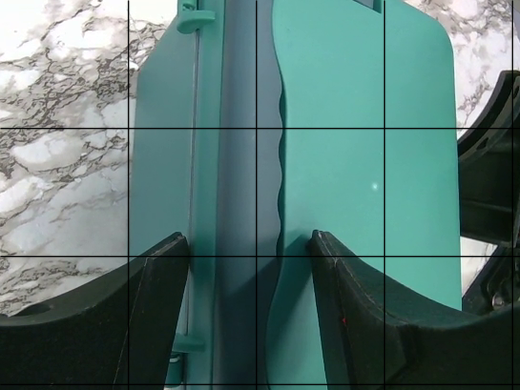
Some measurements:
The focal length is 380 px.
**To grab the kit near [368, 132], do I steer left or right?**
right

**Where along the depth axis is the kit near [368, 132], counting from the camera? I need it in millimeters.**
172

